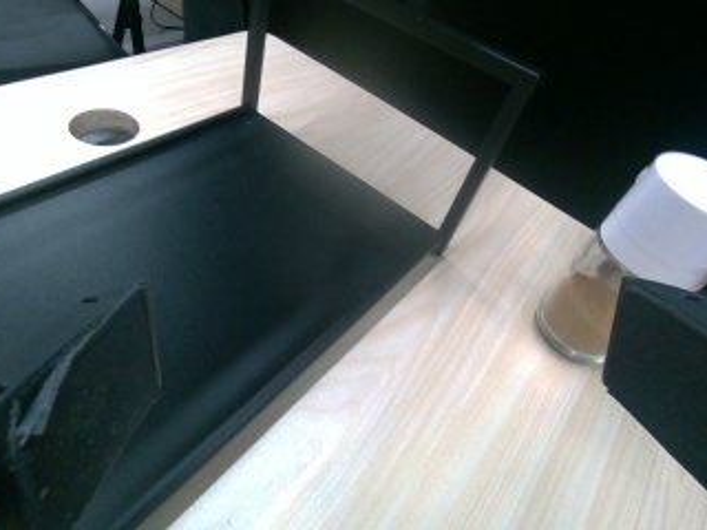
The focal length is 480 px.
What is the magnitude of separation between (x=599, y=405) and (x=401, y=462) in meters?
0.141

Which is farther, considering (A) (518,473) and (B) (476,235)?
(B) (476,235)

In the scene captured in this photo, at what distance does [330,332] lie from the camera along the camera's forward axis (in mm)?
276

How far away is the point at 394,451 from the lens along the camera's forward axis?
0.802 feet

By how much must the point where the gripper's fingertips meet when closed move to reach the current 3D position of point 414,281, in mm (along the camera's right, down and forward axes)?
(36, 4, 218)

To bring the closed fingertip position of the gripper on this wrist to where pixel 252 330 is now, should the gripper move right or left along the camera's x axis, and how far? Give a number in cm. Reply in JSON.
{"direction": "left", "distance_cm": 6.1}

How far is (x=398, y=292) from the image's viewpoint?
321mm

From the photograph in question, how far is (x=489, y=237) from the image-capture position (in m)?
0.387

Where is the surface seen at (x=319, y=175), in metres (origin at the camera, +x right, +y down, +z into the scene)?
(-0.027, -0.070, 0.377)

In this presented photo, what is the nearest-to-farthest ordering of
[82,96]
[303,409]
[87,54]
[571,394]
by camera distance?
[303,409], [571,394], [82,96], [87,54]

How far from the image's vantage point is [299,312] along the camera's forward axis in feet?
0.927

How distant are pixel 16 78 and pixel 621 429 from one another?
3.101 ft

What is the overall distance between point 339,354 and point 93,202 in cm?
18.3

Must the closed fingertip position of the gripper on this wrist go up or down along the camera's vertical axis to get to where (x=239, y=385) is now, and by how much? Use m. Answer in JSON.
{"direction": "down", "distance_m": 0.054}

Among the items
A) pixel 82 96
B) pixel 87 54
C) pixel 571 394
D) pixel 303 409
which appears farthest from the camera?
pixel 87 54

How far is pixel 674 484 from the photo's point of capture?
0.275 metres

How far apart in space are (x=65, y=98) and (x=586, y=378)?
0.434 meters

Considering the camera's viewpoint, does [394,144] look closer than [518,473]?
No

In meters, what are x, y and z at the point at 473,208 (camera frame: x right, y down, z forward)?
(0.101, -0.047, 0.408)

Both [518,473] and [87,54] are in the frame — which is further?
[87,54]

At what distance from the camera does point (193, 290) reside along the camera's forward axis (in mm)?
274

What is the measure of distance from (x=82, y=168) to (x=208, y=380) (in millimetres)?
177

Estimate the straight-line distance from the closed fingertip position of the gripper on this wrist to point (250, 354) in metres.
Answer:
0.160

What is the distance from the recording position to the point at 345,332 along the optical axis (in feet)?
0.941

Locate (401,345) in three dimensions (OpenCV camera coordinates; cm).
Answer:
(2.8, 4.9, 29.1)

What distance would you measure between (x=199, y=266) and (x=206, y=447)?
111mm

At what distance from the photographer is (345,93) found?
49.2cm
